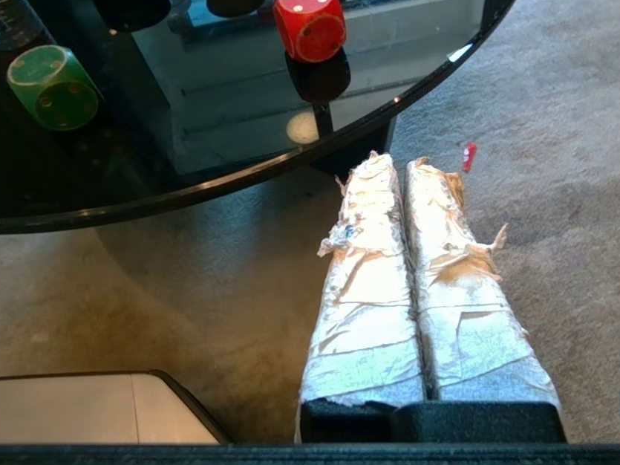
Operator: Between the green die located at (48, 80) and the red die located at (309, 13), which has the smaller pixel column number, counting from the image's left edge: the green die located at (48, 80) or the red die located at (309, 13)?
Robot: the green die
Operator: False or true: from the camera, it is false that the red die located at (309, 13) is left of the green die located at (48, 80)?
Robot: true
